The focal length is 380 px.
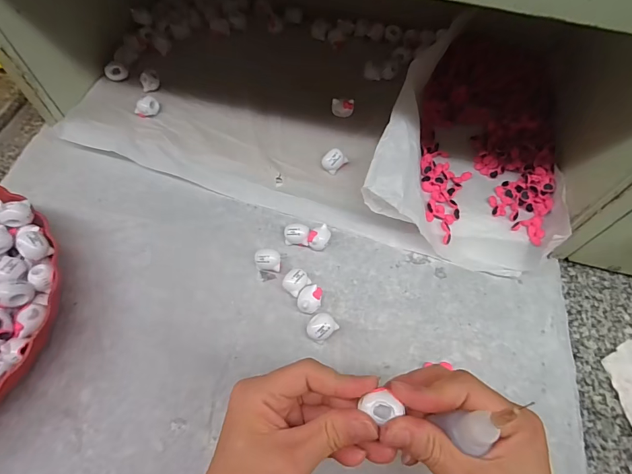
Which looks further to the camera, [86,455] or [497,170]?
[497,170]

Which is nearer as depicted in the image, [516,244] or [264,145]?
[516,244]

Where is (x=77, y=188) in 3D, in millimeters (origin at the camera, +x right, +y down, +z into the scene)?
(-263, -53, 417)

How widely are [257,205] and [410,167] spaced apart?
16.8cm

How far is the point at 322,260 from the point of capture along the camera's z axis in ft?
1.257

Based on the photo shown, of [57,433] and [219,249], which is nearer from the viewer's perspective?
[57,433]

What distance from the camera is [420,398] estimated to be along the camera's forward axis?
0.208 meters

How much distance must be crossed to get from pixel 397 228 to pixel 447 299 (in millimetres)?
91

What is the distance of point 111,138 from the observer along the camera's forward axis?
42.4 centimetres

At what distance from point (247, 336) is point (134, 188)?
0.211 meters

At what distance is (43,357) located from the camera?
1.081 feet

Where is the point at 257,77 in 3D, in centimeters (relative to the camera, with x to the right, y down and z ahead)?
(-7.5, -20.6, 48.7)

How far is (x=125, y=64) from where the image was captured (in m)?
0.476

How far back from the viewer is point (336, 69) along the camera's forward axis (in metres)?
0.501

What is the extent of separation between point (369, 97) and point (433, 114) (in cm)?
8.1

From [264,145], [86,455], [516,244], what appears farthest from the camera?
[264,145]

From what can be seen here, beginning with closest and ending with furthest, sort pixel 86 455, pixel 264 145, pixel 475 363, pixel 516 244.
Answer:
pixel 86 455 < pixel 475 363 < pixel 516 244 < pixel 264 145

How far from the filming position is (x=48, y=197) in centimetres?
41.2

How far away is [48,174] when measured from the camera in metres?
0.422

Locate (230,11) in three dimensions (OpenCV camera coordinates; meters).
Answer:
(-0.119, -0.316, 0.527)

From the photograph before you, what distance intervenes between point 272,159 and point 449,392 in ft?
0.990

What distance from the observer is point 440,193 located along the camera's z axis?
1.308ft

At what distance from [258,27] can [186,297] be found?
1.291ft
